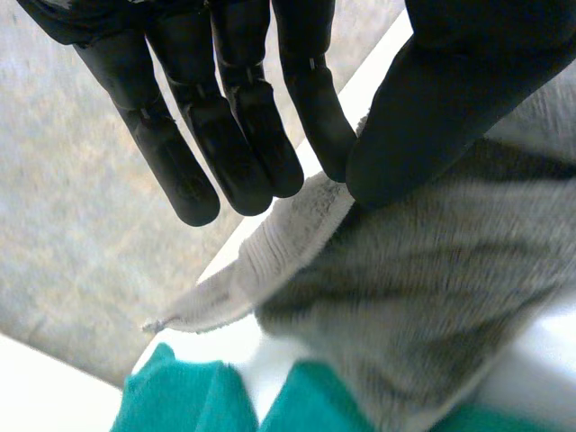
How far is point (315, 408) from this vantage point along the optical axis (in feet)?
0.61

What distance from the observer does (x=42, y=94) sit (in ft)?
1.43

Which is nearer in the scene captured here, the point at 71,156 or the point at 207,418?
the point at 207,418

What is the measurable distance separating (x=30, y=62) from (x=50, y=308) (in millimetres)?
313

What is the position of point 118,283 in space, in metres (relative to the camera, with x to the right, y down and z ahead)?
(-0.240, 0.092, 0.495)

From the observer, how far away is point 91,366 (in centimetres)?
49.3

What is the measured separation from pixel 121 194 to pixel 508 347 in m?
0.48

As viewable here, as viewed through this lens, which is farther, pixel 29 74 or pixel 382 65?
pixel 382 65

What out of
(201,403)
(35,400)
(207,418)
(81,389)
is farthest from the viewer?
(81,389)

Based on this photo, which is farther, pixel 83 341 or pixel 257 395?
pixel 83 341

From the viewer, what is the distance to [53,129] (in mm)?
445

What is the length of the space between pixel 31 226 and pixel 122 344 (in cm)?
20.3

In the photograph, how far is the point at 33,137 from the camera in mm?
438

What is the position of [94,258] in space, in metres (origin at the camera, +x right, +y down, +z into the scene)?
(-0.265, 0.054, 0.480)

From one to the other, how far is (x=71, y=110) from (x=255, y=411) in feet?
1.42

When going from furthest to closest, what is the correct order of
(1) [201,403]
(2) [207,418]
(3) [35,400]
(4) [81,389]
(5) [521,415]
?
(4) [81,389] > (3) [35,400] > (1) [201,403] > (2) [207,418] > (5) [521,415]

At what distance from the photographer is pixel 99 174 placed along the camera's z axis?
0.47 m

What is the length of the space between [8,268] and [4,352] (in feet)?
0.33

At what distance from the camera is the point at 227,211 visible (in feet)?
1.78

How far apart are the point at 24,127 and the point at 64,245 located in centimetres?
15.5

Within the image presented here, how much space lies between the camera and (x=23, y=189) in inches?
17.33

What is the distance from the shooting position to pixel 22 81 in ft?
1.40

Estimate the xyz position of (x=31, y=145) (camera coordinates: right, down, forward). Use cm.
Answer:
(-32.2, -9.2, 43.8)
